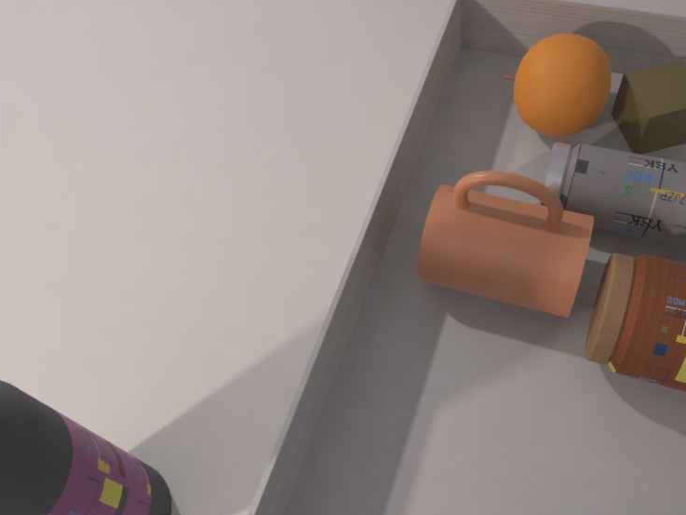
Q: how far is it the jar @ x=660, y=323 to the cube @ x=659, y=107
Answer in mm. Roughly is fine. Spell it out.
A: Two hundred six millimetres
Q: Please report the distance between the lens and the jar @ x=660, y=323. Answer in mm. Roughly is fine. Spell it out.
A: Four hundred twenty-three millimetres
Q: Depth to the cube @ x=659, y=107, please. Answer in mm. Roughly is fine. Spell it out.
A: Five hundred forty millimetres
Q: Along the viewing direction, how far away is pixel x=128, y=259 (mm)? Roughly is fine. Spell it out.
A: Five hundred ninety-nine millimetres
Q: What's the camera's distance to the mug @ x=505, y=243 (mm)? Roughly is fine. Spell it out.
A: Four hundred seventy-two millimetres
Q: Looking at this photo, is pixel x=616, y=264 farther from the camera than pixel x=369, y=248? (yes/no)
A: No
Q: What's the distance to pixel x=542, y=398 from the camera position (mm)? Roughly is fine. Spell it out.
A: Four hundred eighty-nine millimetres
